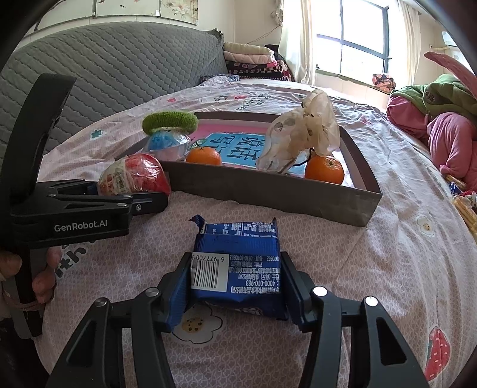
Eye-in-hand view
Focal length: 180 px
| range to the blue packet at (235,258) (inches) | 3.9 |
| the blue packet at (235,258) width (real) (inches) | 1.9 |
